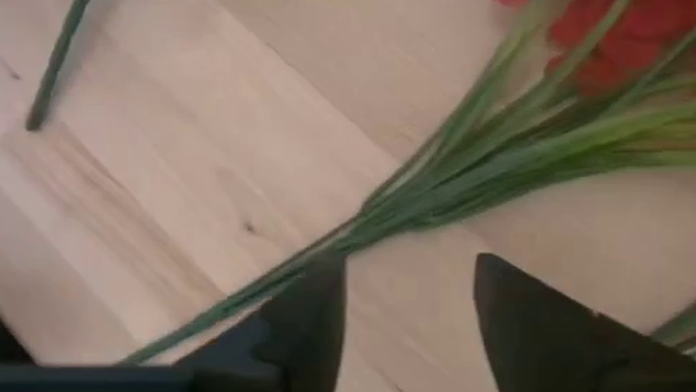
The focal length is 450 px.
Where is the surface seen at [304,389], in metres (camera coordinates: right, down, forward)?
(-0.006, 0.026, 0.062)

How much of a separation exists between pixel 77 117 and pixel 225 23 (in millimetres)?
84

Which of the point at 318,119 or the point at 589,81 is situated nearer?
the point at 589,81

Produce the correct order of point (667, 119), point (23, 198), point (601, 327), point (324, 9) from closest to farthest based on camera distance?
point (601, 327) < point (667, 119) < point (324, 9) < point (23, 198)

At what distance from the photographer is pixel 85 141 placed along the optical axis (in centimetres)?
21.7

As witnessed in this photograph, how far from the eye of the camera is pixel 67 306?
0.219m

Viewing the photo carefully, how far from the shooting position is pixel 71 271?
0.218 metres

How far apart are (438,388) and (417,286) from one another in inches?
1.65

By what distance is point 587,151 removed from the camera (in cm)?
15.8

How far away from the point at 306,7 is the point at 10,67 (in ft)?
0.490

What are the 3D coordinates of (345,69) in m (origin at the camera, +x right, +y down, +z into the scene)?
(-0.001, -0.053, 0.192)

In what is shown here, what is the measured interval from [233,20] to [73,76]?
83 millimetres

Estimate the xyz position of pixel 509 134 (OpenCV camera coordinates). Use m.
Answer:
(0.061, -0.023, 0.168)

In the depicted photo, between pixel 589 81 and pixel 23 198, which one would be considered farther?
pixel 23 198

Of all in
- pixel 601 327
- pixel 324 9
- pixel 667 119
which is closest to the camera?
pixel 601 327

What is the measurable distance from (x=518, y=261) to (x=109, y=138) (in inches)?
7.42

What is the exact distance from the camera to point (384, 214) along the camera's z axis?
18.5 centimetres

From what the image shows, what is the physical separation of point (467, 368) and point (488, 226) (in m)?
0.058

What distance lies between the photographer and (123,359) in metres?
0.212

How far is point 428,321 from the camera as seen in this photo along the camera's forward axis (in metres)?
0.184

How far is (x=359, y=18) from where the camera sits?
0.190 meters

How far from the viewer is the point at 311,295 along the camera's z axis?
77 millimetres

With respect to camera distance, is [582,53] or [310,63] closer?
[582,53]
